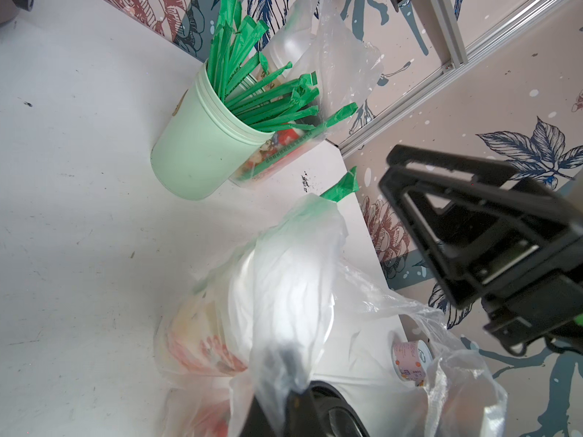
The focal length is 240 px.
**Of pixel (79, 159) and pixel (45, 228), is the latter farther from the camera?
a: No
b: Yes**
a

**How far does the camera sit from pixel (233, 26)?
a: 9 centimetres
b: 15 centimetres
c: 43 centimetres
d: 26 centimetres**
d

**I'd like the distance from the camera to pixel (482, 117).
a: 190 centimetres
b: 113 centimetres
c: 40 centimetres
d: 68 centimetres**
d

**How far back from the lens is pixel (195, 185)?
a: 50 centimetres
b: 34 centimetres**
b

**Could you check if pixel (148, 350) is closer to the camera than 11 centimetres?
a: Yes
b: No**
b

**How far away does pixel (8, 422) sit from the point where this was shot?
a: 17 centimetres
b: 5 centimetres
c: 9 centimetres
d: 3 centimetres**
a

